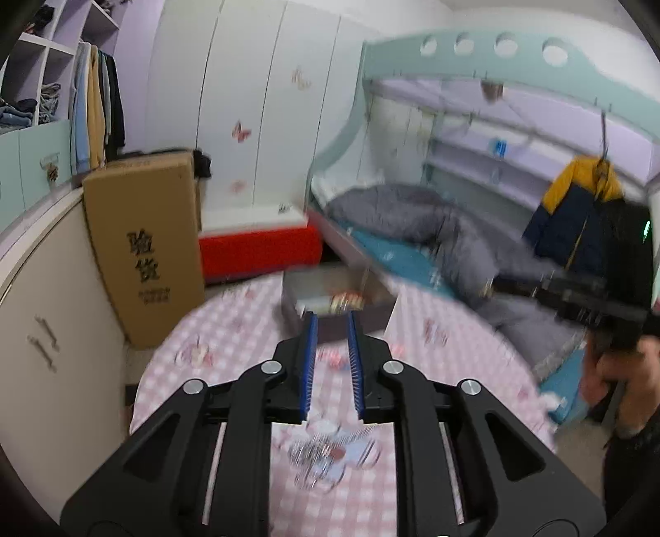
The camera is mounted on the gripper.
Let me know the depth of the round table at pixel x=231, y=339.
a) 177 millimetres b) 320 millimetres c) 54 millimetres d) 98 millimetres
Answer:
b
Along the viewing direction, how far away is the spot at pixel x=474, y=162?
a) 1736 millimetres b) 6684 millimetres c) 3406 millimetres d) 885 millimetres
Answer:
a
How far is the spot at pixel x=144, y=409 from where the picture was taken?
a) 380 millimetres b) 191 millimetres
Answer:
b
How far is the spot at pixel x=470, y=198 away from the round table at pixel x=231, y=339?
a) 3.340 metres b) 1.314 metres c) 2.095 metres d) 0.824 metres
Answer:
c
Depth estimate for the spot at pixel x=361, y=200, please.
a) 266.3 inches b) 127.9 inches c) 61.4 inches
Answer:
c
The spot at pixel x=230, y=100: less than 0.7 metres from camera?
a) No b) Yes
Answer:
a
